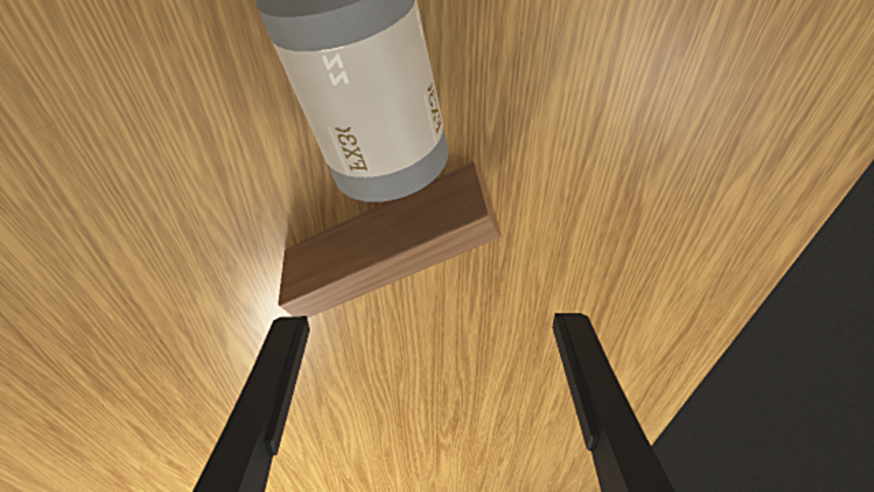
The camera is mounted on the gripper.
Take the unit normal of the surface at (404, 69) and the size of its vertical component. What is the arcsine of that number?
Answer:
48°.
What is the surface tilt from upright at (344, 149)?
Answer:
62°.
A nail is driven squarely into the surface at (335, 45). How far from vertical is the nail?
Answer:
4°.
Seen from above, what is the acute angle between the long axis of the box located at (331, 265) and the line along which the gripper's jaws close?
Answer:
26°.
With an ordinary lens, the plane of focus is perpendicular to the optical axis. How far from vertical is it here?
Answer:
43°.
